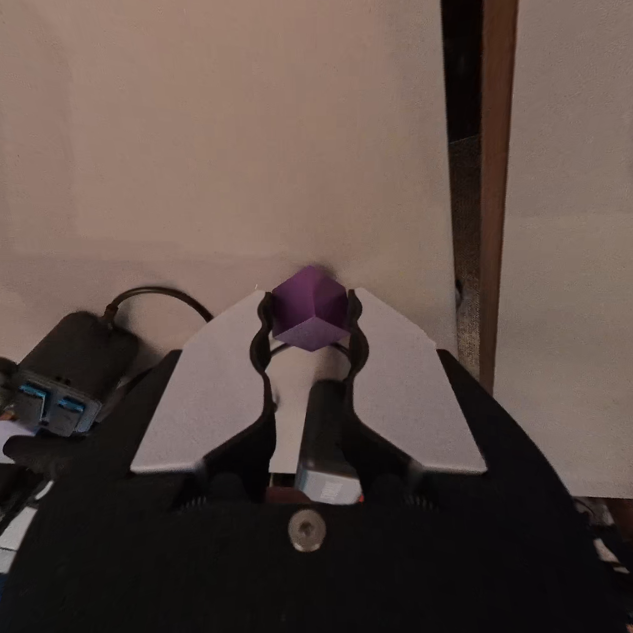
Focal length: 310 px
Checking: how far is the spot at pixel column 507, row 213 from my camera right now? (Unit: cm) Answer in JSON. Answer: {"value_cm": 10.9}
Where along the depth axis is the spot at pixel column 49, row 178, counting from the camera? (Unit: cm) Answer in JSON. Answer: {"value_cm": 12.6}
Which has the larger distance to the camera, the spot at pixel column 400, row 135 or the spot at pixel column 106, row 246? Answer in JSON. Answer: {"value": "spot at pixel column 106, row 246"}
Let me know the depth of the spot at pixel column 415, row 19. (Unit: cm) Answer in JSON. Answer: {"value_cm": 8.0}
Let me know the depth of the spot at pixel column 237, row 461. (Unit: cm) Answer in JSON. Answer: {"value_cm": 6.7}
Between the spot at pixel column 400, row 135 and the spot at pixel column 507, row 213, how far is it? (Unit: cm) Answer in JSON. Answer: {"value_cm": 4.7}
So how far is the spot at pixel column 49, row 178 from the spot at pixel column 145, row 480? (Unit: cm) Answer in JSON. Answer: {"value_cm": 13.8}
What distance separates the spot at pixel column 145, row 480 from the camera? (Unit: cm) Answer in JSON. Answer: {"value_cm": 5.9}
